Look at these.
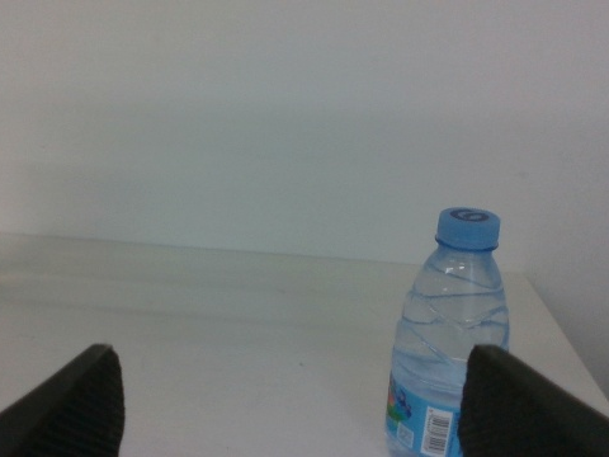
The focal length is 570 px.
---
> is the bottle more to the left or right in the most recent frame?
right
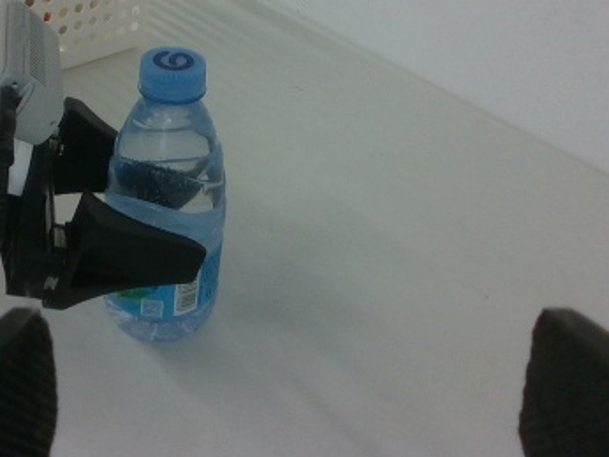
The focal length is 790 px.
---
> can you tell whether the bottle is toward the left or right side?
left
